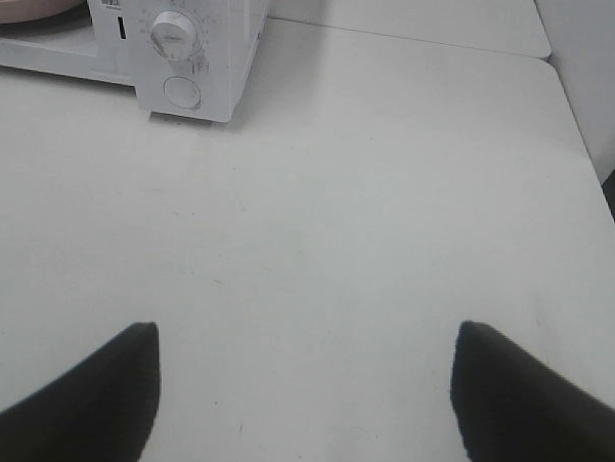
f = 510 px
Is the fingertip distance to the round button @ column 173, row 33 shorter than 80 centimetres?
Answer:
Yes
